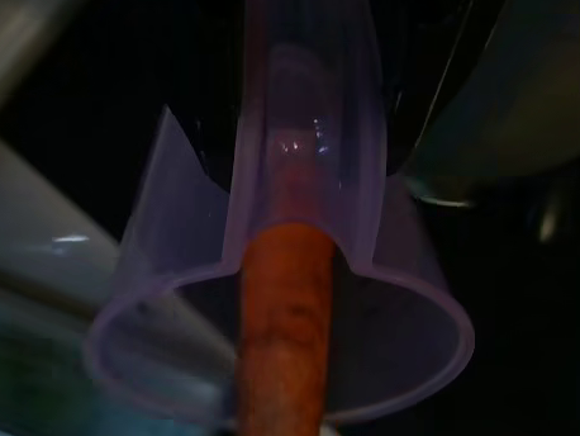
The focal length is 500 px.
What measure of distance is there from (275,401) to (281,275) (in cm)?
2.4

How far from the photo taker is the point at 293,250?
0.288 ft

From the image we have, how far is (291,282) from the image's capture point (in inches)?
3.50

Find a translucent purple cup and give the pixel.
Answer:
[179,224]

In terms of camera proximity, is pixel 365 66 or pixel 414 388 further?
pixel 414 388

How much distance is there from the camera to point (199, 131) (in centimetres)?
7.6

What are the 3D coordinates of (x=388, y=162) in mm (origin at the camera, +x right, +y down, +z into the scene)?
(16, -9, 85)

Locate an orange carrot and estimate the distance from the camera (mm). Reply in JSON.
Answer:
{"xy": [279, 363], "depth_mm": 91}

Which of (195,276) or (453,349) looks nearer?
(195,276)

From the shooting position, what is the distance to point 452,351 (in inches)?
4.73

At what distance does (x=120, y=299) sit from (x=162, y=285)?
0.039ft

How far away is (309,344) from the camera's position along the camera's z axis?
91 mm

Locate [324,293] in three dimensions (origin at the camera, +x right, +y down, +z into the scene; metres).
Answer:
(0.006, 0.014, 0.093)

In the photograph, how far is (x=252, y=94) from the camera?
81 mm

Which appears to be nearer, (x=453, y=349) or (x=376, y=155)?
(x=376, y=155)

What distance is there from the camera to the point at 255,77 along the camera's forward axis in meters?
0.081

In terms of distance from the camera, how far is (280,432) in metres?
0.089

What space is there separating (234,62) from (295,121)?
0.019 m

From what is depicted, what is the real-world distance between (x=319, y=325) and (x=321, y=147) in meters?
0.032
